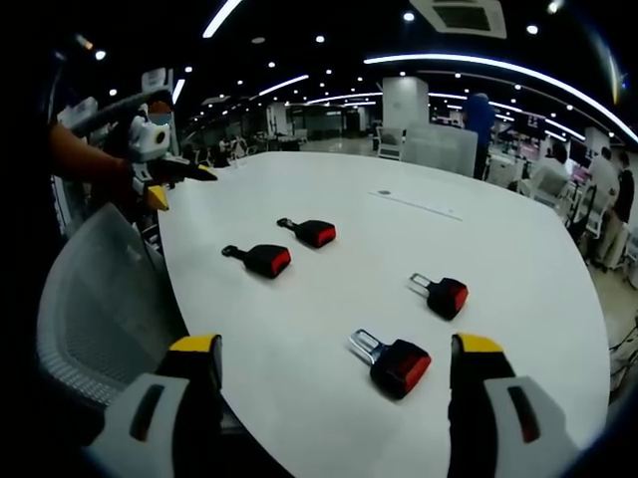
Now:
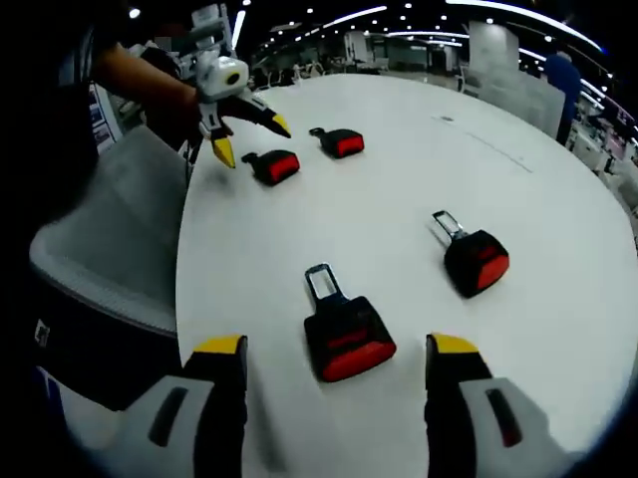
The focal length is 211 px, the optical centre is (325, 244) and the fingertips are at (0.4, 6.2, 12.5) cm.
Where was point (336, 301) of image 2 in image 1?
[383, 348]
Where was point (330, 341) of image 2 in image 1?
[397, 370]
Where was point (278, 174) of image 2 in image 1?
[276, 268]
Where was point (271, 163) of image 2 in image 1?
[270, 260]
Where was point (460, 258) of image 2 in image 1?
[437, 298]
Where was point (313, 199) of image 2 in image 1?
[315, 286]
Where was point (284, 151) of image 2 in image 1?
[274, 246]
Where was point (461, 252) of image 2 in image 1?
[436, 294]
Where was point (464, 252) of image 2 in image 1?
[438, 293]
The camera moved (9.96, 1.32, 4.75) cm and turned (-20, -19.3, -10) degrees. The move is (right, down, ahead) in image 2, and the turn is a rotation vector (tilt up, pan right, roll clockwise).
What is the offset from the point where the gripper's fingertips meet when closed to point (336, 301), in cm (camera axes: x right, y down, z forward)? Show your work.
Match in image 1: (383, 348)
Lens distortion: significant, but it mostly cancels in the depth
With the camera's turn undone = (383, 348) rotated by (20, 19.3, 10) degrees = (444, 290)
Parallax in x = 444 - 336 = 108 px
Pixels from centre = 444 - 325 = 119 px
Depth = (focal length · move right - pixels from centre · move ahead) / parallax = (211 · 9.96 - 119 · 4.75) / 108 = (2101.56 - 565.25) / 108 = 1536.31 / 108 = 14.2 cm
Right of the camera = (x - centre x) · depth / focal length = (336 - 325) · 14.2 / 211 = 0.7 cm
Down from the camera = (y - centre y) · depth / focal length = (301 - 244) · 14.2 / 211 = 3.8 cm
From the fingertips = (right, down, depth) - fingertips = (0.7, 3.8, 14.2) - (0.4, 6.2, 12.5) = (0.3, -2.4, 1.7) cm
If I closed now, would that point be between the fingertips? no
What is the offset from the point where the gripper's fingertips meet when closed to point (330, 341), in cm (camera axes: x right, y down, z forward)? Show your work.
Match in image 1: (397, 370)
Lens distortion: too large to triangulate
Depth ≈ 11.0 cm
Right of the camera ≈ 0.2 cm
Down from the camera ≈ 5.4 cm
From the fingertips = (right, down, depth) - fingertips = (0.2, 5.4, 11.0) - (0.4, 6.2, 12.5) = (-0.2, -0.8, -1.5) cm
If I closed now, would that point be between the fingertips? yes
